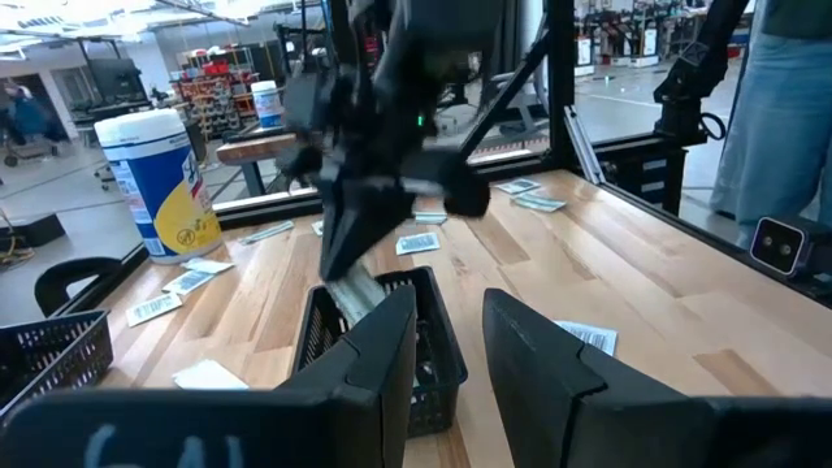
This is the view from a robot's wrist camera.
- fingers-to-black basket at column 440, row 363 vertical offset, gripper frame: Down 0.146 m.
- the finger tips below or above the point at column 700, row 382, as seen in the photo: Above.
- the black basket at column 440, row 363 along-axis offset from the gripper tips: 0.178 m.
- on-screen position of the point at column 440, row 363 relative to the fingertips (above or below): Below.
